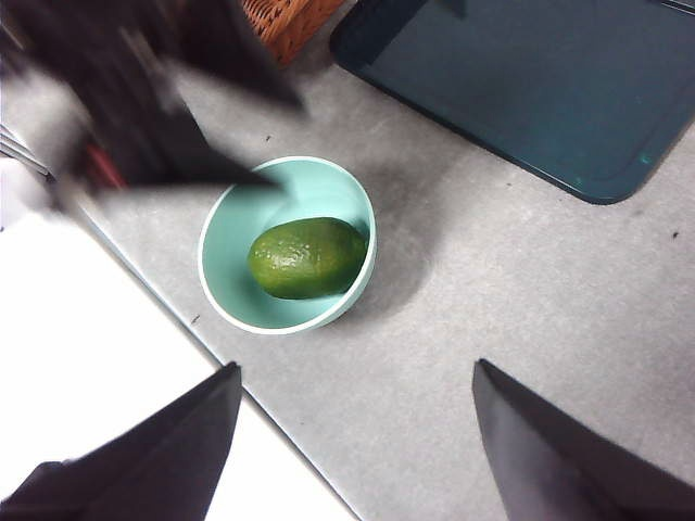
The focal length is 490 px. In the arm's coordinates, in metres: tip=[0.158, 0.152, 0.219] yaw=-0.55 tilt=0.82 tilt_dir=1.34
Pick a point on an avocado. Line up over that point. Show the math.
Avocado: pixel (306, 257)
Where the gripper would land: (458, 428)
Error right in the picture ≈ -0.079 m
Error up in the picture ≈ 0.098 m
Picture right, in the arm's axes = (cos(yaw), sin(yaw)) = (cos(-0.55), sin(-0.55)) = (0.853, -0.523)
Picture up, in the arm's axes = (-sin(yaw), cos(yaw)) = (0.523, 0.853)
Move = error right · picture right + error up · picture up = -0.079 · (0.853, -0.523) + 0.098 · (0.523, 0.853) = (-0.016, 0.125) m
Goal = tip + move = (0.158, 0.152) + (-0.016, 0.125) = (0.142, 0.277) m
Distance to move = √((-0.016)² + 0.125²) = 0.126 m
Lined up already (within 0.02 m)? 0.126 ≥ 0.02, so no
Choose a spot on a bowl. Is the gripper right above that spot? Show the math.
Bowl: pixel (223, 272)
Where the gripper would land: (458, 428)
Error right in the picture ≈ -0.143 m
Error up in the picture ≈ 0.097 m
Picture right, in the arm's axes = (cos(yaw), sin(yaw)) = (cos(-0.55), sin(-0.55)) = (0.853, -0.523)
Picture up, in the arm's axes = (-sin(yaw), cos(yaw)) = (0.523, 0.853)
Move = error right · picture right + error up · picture up = -0.143 · (0.853, -0.523) + 0.097 · (0.523, 0.853) = (-0.071, 0.158) m
Goal = tip + move = (0.158, 0.152) + (-0.071, 0.158) = (0.087, 0.310) m
Distance to move = √((-0.071)² + 0.158²) = 0.173 m
Lined up (within 0.02 m)? 0.173 ≥ 0.02, so no
